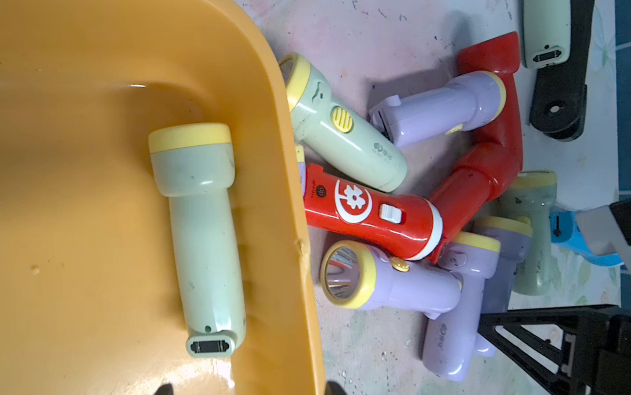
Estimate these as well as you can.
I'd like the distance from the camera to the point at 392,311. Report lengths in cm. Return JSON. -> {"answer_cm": 31.2}
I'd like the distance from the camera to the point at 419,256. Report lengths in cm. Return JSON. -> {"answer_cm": 27.2}
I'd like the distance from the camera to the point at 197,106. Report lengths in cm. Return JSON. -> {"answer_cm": 19.3}
